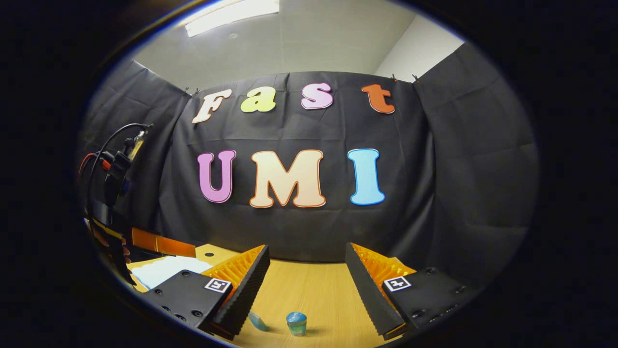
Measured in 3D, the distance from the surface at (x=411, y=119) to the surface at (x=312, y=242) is 1.075 m.
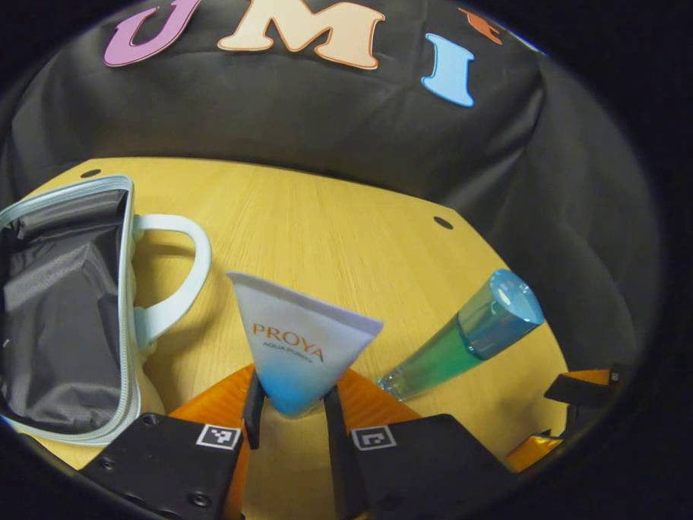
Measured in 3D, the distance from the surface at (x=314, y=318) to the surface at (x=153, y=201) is 0.367 m.
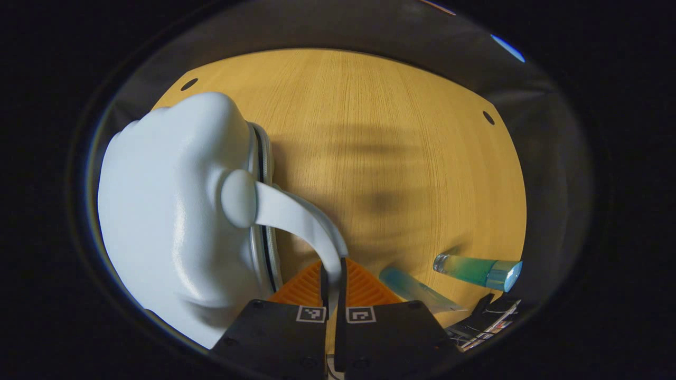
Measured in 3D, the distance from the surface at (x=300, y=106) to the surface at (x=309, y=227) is 0.208 m.
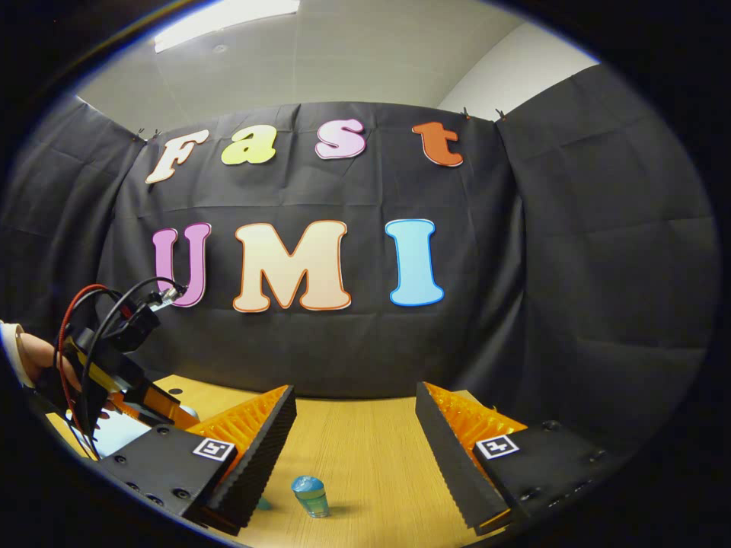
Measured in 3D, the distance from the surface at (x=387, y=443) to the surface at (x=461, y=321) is 0.506 m.
